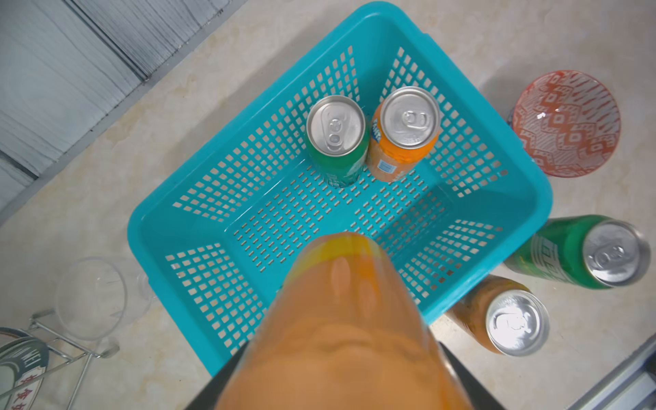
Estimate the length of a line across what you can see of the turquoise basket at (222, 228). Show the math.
Physical size ≈ 35.0 cm
Opposite edges: (191, 345), (478, 92)
Size in pixels = √((478 − 191)² + (345 − 92)²) = 383 px
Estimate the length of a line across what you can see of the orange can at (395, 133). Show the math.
Physical size ≈ 5.7 cm
Opposite edges: (372, 130), (436, 139)
Size in pixels = √((436 − 372)² + (139 − 130)²) = 65 px
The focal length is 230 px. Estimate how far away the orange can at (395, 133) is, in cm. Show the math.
Distance from the camera = focal length × physical size / size in pixels = 230 × 5.7 / 65 = 20.2 cm
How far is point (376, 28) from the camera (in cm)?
22.6
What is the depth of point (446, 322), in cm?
30.6
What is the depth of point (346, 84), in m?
0.271
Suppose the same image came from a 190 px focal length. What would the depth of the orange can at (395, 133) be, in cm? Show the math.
Distance from the camera = focal length × physical size / size in pixels = 190 × 5.7 / 65 = 16.7 cm
